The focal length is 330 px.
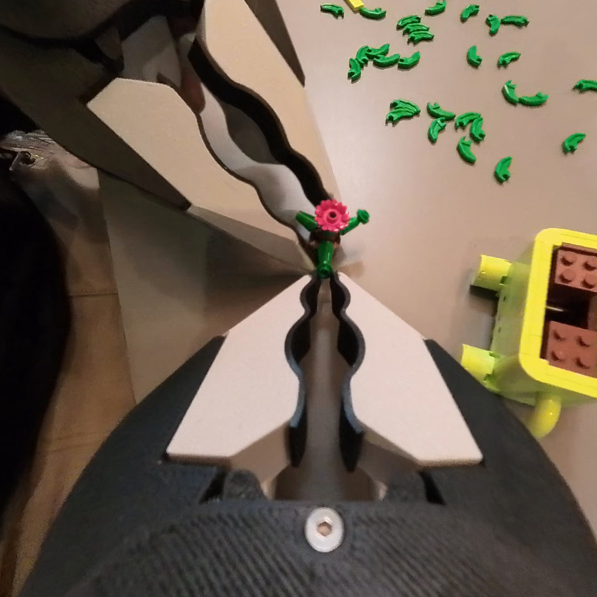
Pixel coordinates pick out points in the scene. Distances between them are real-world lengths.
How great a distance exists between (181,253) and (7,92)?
89mm

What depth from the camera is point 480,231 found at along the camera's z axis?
17.3cm

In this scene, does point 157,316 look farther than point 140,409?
Yes

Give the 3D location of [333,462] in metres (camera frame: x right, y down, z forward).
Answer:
(0.016, 0.071, 0.138)

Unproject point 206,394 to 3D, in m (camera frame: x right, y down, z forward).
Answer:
(-0.021, 0.023, 0.078)

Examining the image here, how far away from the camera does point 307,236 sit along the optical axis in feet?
0.586

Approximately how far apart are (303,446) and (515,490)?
4.5cm

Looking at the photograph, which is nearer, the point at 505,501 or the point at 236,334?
the point at 505,501

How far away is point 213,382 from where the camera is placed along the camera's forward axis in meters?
0.082

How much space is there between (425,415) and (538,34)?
0.304 m

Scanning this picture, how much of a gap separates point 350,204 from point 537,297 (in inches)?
4.19

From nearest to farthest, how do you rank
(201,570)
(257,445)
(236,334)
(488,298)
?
(201,570) → (257,445) → (236,334) → (488,298)

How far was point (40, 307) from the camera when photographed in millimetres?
184

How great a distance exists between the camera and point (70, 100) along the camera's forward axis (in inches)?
4.22

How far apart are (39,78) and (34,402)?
0.478ft

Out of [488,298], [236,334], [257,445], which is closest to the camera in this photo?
[257,445]

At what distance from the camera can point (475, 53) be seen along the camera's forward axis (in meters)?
0.217

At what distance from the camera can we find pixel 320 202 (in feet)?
0.504

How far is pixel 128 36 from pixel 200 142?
0.141 ft

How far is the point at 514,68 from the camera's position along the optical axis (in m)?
0.214

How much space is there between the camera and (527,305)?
11.5 centimetres

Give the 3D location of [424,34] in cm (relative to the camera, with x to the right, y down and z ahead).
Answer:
(9.0, -18.5, 22.7)

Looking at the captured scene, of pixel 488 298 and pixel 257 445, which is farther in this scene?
pixel 488 298
